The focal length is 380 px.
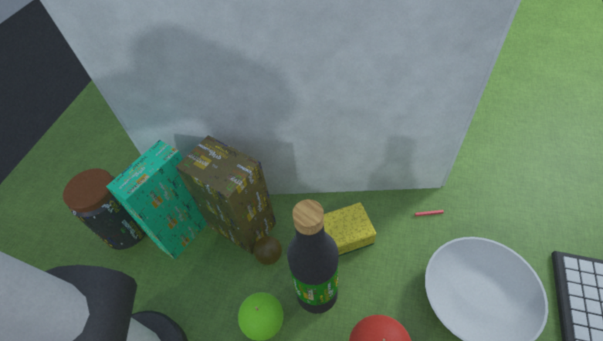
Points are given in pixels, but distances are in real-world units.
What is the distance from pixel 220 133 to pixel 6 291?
12.06 inches

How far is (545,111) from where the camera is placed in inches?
28.64

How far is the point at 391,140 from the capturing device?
21.47 inches

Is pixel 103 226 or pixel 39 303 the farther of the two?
pixel 103 226

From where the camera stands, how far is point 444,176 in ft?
2.024

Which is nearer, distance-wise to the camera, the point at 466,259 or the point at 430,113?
the point at 430,113

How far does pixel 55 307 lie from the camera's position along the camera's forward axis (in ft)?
1.036

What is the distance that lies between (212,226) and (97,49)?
12.03 inches

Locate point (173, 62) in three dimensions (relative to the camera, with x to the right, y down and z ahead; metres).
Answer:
(-0.147, -0.124, 0.433)

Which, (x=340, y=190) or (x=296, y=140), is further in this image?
(x=340, y=190)

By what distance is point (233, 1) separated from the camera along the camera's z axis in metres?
0.374

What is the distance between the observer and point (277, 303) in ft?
1.662

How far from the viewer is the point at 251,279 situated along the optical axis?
1.877 feet

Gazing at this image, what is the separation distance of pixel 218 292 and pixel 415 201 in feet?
1.126

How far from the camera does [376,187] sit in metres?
0.644

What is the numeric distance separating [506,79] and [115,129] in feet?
2.675

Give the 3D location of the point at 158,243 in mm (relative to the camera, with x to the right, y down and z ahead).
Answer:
(-215, 110, 573)

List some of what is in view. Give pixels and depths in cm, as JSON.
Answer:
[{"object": "box", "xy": [160, 199], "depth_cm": 50.8}, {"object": "ball", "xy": [267, 250], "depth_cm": 55.4}, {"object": "bowl", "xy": [486, 294], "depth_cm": 53.2}, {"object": "sponge", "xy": [350, 228], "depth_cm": 56.9}]
